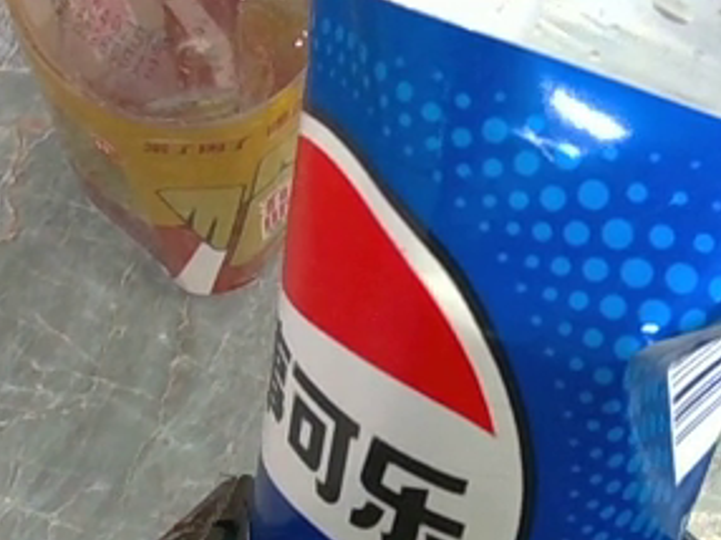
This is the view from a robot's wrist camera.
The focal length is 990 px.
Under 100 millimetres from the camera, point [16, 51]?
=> No
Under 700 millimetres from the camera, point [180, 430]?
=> Yes
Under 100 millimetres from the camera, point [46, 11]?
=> No
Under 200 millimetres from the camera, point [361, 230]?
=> Yes
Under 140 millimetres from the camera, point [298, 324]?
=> Yes
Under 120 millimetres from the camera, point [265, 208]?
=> No
